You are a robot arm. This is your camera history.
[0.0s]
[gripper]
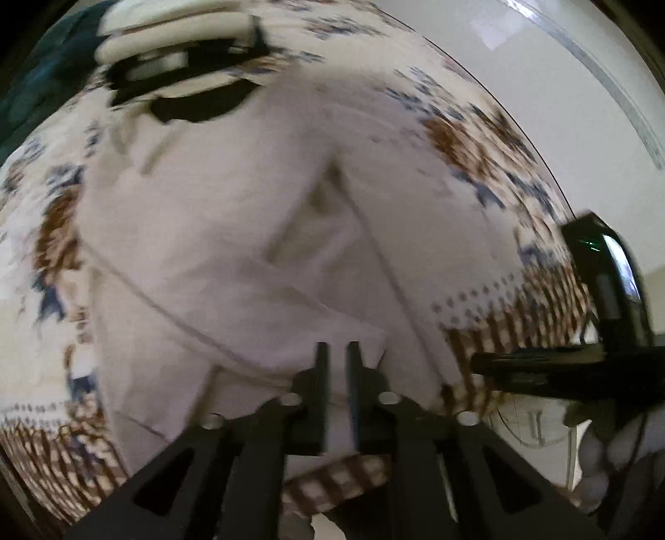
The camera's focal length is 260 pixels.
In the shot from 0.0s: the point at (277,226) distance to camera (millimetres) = 237
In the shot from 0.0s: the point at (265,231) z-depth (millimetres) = 234
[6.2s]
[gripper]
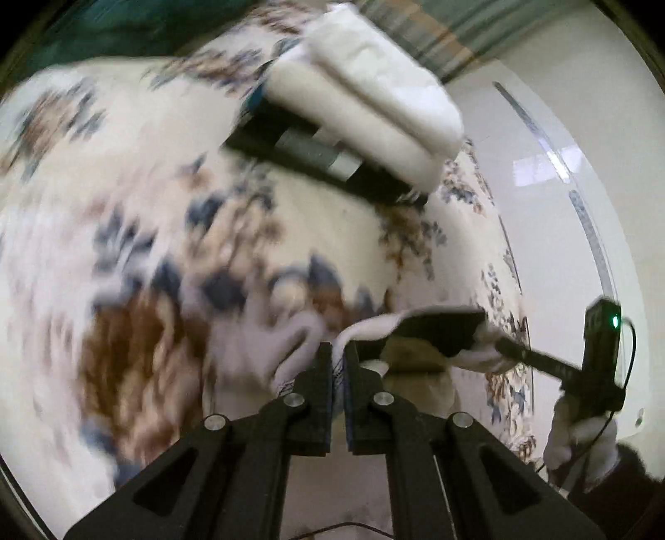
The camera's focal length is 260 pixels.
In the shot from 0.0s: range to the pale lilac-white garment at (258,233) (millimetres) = 232
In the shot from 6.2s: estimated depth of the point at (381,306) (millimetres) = 338
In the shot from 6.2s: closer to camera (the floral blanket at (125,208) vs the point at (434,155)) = floral blanket at (125,208)
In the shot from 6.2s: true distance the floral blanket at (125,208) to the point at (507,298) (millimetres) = 829
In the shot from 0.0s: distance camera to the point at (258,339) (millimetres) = 204
